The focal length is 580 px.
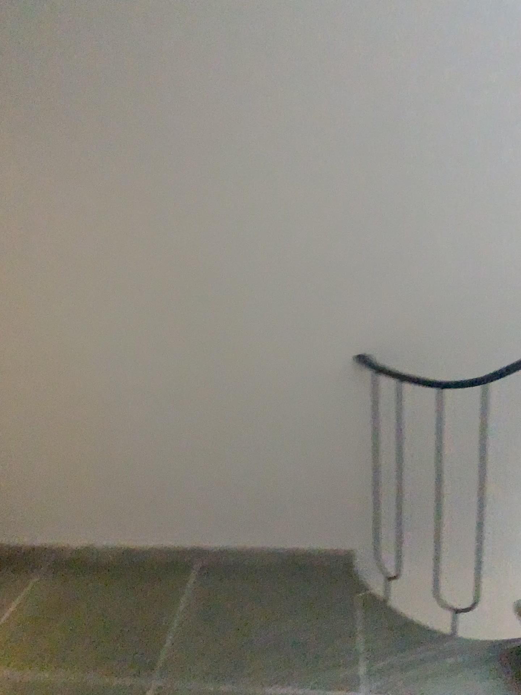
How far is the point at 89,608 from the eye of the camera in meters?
2.24

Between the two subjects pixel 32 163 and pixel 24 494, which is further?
pixel 24 494

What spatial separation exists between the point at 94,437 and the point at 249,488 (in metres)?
0.71

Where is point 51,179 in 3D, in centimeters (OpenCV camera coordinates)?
(-82, -64, 229)

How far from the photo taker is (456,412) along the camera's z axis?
2.29 meters

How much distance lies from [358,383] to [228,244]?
0.75 metres

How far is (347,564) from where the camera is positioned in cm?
246

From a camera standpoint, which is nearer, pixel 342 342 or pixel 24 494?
pixel 342 342

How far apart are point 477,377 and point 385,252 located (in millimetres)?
606

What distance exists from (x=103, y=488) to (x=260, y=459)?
73cm

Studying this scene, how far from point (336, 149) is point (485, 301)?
0.80 metres

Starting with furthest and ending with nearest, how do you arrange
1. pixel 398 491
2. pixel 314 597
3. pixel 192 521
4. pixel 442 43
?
1. pixel 192 521
2. pixel 398 491
3. pixel 314 597
4. pixel 442 43

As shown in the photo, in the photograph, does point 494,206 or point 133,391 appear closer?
point 494,206

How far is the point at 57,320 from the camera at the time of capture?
2.42 metres

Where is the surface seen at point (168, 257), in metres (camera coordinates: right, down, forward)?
(-0.36, -0.33, 2.30)

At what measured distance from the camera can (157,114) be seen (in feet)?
7.18

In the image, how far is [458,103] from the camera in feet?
6.72

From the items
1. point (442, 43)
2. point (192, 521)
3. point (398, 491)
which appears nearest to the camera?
point (442, 43)

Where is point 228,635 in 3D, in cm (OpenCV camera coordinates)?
(-11, 105, 205)

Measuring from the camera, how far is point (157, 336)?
238 centimetres

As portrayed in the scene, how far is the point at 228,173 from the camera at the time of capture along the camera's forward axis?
220 centimetres

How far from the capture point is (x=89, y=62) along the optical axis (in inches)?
85.8

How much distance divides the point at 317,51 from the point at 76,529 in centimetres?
223
